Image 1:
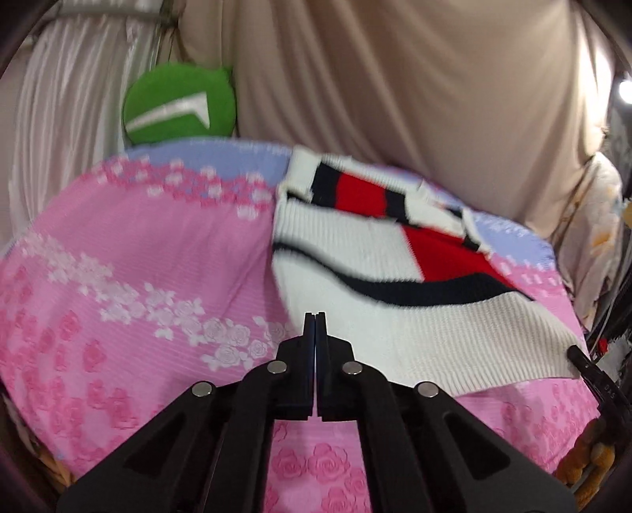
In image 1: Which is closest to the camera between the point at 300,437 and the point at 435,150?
point at 300,437
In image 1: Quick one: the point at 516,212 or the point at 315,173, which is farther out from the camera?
point at 516,212
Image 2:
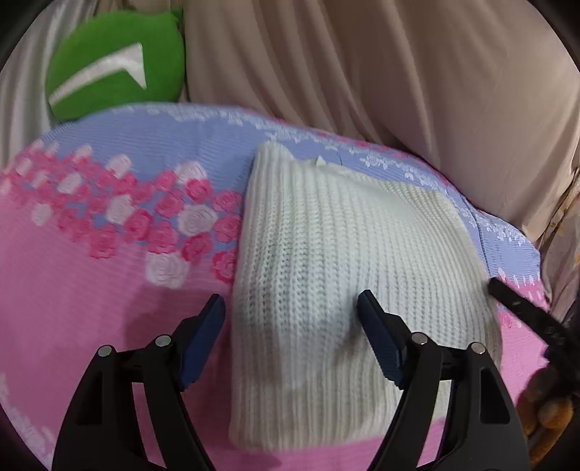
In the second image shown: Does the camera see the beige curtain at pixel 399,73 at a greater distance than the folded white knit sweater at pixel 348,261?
Yes
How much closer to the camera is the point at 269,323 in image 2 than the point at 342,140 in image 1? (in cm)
53.8
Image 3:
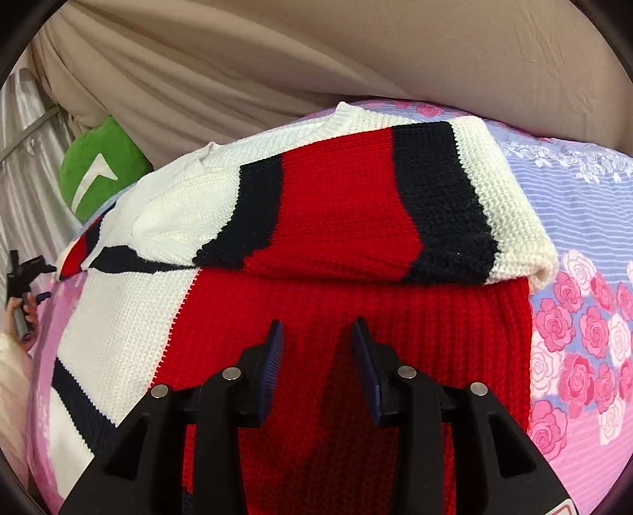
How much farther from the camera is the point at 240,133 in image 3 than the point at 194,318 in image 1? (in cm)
15.9
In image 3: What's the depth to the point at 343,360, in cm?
11.1
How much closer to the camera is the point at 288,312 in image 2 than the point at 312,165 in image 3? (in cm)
7.9
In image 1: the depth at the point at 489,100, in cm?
41.3
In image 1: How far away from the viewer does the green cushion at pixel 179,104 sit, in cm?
49.6
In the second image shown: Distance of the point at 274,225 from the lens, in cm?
14.9
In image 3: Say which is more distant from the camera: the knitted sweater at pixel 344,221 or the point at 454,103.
point at 454,103
